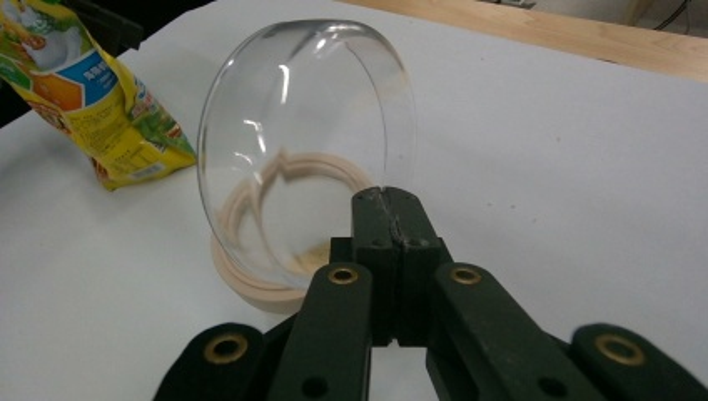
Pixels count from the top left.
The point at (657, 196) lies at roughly 0.232 meters from the camera.
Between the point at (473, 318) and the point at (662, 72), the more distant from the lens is the point at (662, 72).
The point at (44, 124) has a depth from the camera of 0.444 meters.
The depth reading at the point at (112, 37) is 0.316 meters.
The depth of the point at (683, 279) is 0.200 meters.
